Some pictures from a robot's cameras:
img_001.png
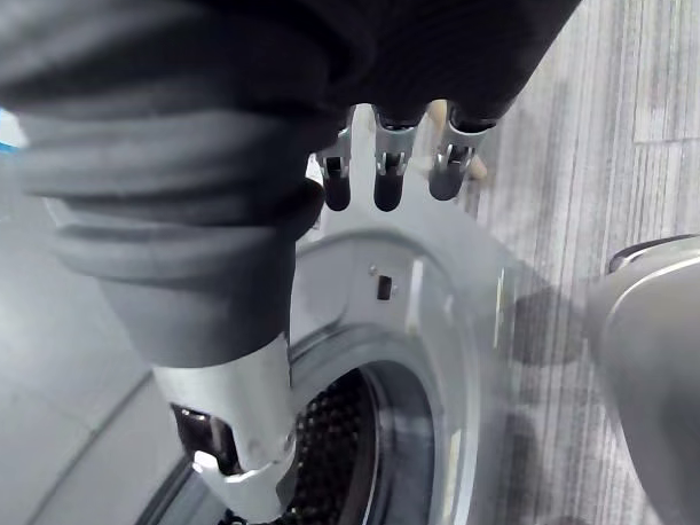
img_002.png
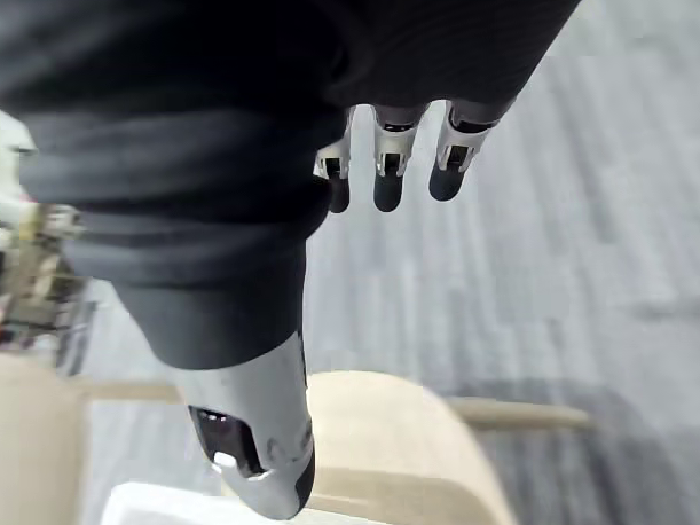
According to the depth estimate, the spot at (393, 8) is 6.1 centimeters from the camera.
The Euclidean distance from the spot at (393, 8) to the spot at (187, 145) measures 4.3 centimeters.
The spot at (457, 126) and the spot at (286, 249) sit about 9.9 centimeters from each other.
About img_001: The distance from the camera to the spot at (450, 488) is 38.2 centimeters.
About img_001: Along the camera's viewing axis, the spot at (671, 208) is 50.9 centimeters out.
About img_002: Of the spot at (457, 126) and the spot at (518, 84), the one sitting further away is the spot at (457, 126).
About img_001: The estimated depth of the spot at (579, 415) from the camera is 54.5 centimeters.
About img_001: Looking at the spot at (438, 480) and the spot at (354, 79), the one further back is the spot at (438, 480).
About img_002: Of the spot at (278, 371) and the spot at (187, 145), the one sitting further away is the spot at (278, 371).
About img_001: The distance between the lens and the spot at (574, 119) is 59.1 centimeters.
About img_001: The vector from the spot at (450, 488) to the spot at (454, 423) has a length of 7.9 centimeters.
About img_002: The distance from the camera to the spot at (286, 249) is 6.0 centimeters.
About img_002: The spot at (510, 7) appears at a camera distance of 6.8 centimeters.
